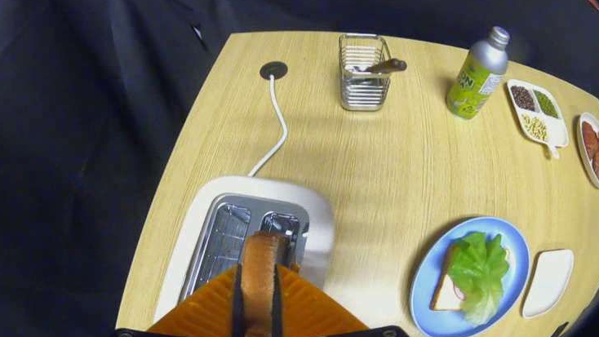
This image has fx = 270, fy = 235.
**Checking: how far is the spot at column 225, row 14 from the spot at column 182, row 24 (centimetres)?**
14.8 centimeters

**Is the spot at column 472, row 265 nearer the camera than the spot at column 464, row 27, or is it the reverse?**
The spot at column 472, row 265

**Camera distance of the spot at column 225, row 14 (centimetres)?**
71.6 centimeters

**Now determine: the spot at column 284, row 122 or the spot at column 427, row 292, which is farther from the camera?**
The spot at column 284, row 122

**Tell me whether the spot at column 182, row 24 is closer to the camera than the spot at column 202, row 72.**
Yep

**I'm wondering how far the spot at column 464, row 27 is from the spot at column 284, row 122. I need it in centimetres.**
53.0 centimeters

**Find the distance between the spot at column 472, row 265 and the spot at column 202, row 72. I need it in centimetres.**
97.9 centimeters

